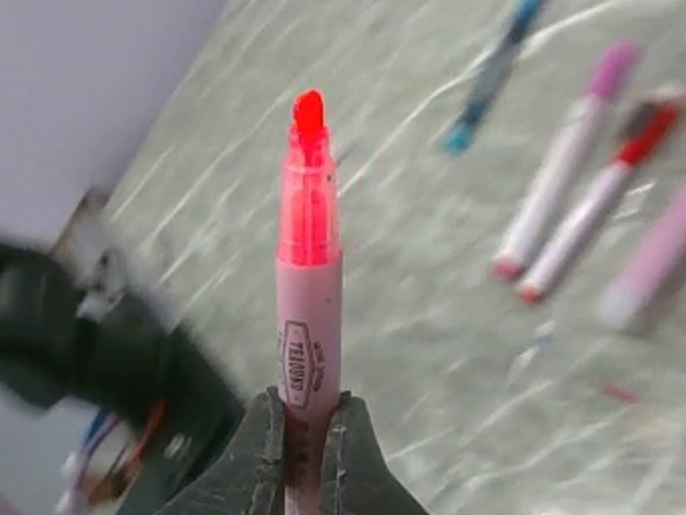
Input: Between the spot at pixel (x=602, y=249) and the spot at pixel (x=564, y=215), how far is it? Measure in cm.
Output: 3.0cm
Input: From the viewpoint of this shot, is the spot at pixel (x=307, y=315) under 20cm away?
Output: Yes
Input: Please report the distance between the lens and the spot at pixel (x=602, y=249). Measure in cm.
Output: 34.4cm
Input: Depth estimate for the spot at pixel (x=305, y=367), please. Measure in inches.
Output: 5.0in
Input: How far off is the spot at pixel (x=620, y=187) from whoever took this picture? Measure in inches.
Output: 13.8in
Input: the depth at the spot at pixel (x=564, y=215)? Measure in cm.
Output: 36.6cm
